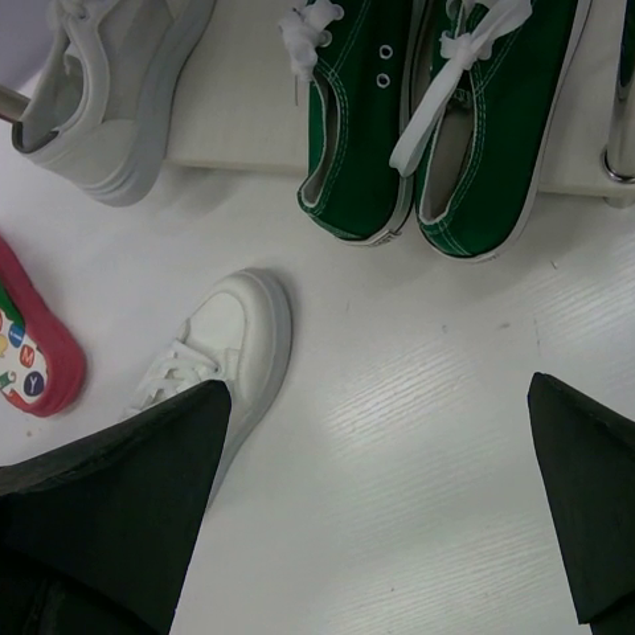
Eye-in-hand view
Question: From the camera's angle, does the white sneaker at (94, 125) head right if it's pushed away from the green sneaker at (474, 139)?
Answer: no

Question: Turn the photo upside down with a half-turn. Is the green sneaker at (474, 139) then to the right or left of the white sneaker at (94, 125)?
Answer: left

